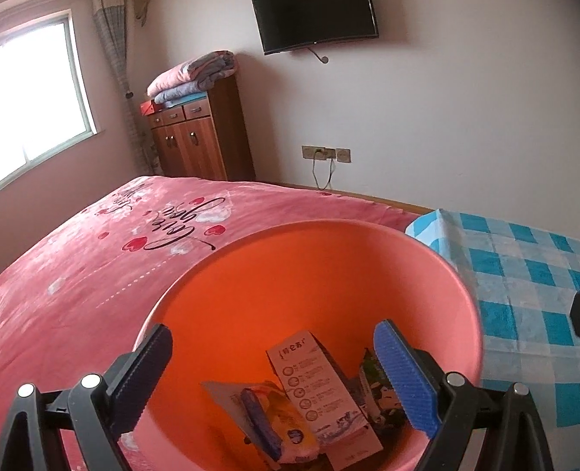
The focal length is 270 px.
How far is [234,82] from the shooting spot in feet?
5.447

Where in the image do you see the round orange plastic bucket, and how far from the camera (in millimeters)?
[320,272], 247 millimeters

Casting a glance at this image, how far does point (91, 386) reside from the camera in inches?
2.13

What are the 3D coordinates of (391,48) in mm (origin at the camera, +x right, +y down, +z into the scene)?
(554, -1008, 1088)

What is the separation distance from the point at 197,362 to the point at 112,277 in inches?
22.45

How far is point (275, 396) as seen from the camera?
20.2 cm

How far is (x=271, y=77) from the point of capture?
1539 mm

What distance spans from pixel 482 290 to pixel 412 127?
1291 millimetres

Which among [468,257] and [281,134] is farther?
[281,134]

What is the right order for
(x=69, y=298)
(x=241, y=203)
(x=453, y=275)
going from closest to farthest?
(x=453, y=275), (x=69, y=298), (x=241, y=203)

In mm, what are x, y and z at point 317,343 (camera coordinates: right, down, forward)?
(29, 112, 261)

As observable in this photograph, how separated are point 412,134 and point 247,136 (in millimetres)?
1185

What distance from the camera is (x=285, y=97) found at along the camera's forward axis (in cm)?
158.6

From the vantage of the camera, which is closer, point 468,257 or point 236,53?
point 468,257

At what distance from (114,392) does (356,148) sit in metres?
1.669

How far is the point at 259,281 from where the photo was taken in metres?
0.242

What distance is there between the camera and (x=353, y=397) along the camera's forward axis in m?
0.212

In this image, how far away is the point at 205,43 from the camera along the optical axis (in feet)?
5.176
